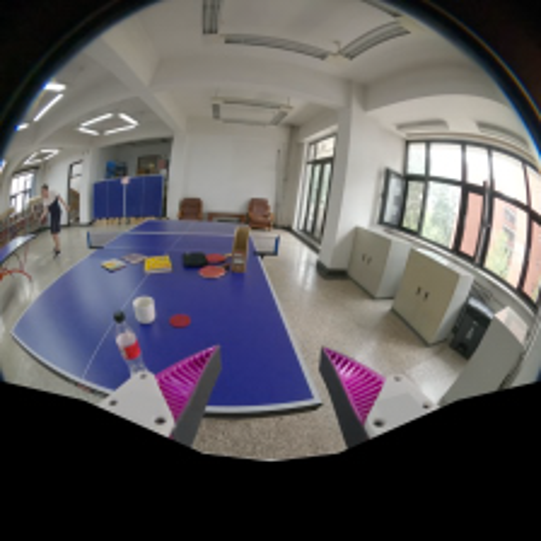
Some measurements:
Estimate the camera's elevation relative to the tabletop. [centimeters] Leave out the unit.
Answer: 52.4
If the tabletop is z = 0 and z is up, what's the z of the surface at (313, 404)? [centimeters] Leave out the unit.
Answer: 0.0
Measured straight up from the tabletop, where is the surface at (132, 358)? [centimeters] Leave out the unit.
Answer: 12.2
